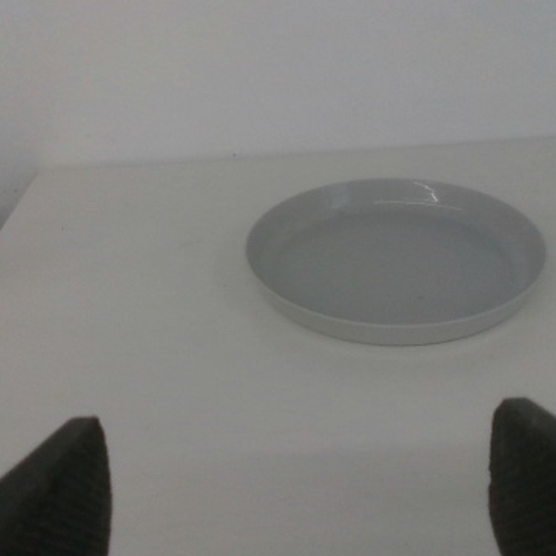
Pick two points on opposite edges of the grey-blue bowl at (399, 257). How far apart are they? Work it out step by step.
Physical size ≈ 18.3 cm
Opposite edges: (249, 261), (544, 261)
Apparent size = 544 − 249 = 295 px
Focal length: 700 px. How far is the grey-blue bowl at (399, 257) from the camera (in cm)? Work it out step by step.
Depth = focal length × physical size / apparent size = 700 × 18.3 / 295 = 43.4 cm
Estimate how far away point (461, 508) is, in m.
0.291
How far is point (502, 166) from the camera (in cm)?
58.9
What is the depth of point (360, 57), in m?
0.586
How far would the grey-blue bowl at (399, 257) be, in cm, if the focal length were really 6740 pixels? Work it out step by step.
Depth = focal length × physical size / apparent size = 6740 × 18.3 / 295 = 418.1 cm
